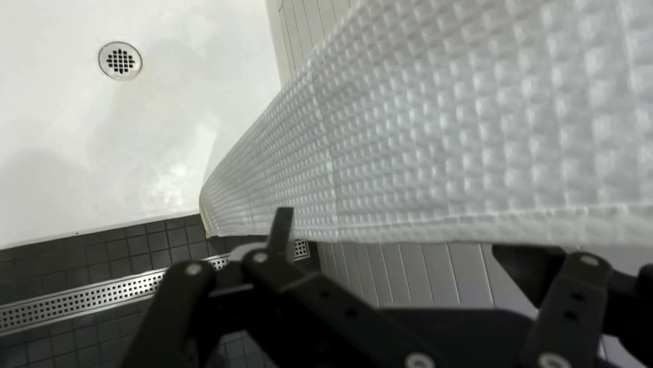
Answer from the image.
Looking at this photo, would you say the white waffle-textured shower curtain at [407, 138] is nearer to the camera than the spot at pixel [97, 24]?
Yes
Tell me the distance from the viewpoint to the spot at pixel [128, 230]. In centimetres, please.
107 centimetres
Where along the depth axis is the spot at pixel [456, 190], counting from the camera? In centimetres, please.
15 centimetres
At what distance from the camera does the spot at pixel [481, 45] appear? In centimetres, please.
14 centimetres
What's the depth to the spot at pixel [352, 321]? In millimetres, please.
82 millimetres
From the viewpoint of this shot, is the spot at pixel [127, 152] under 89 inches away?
Yes
